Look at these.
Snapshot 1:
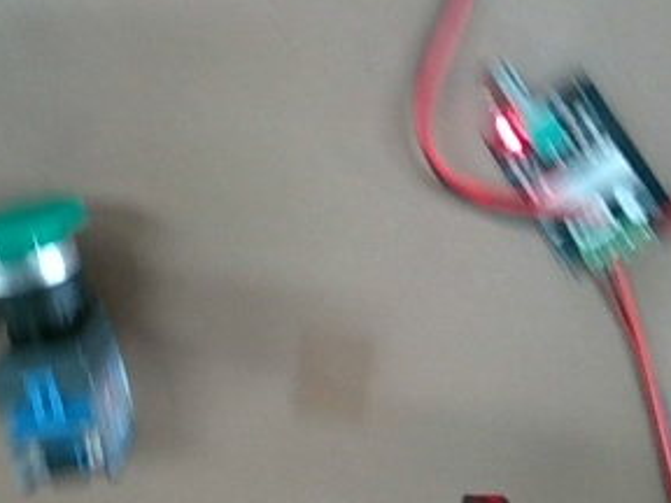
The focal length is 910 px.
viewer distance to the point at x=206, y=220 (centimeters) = 27.6
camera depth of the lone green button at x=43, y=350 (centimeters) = 25.1
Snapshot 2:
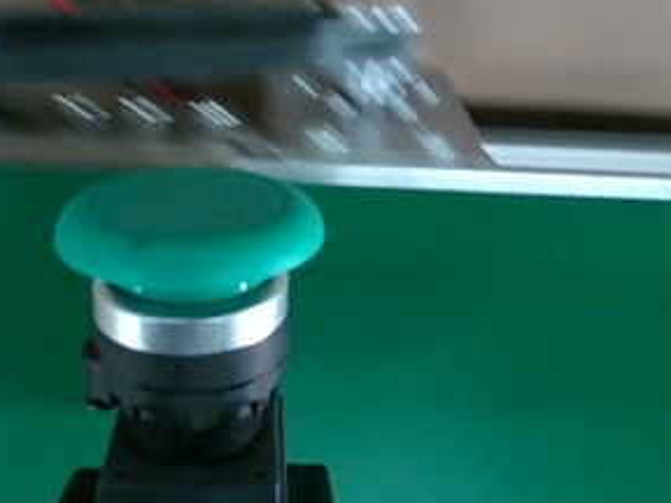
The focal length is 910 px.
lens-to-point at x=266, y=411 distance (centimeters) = 14.4
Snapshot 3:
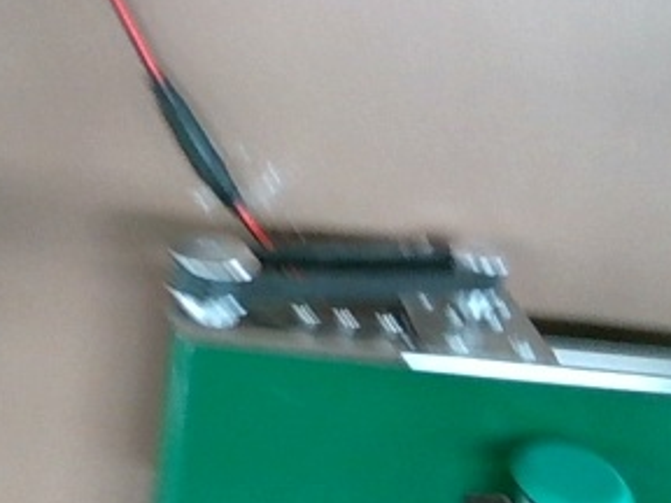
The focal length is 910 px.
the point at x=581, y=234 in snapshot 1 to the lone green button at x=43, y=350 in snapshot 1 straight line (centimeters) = 15.8
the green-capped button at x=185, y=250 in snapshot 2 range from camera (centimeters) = 12.0
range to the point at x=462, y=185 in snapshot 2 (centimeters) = 19.9
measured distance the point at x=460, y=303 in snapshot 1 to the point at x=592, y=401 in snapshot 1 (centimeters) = 5.2
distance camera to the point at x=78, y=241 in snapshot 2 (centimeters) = 12.2
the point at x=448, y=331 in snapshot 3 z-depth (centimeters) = 33.3
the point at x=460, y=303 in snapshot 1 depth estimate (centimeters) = 28.3
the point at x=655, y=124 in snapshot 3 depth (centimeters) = 36.7
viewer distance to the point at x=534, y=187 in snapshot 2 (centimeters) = 20.1
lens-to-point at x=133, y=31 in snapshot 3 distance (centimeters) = 32.3
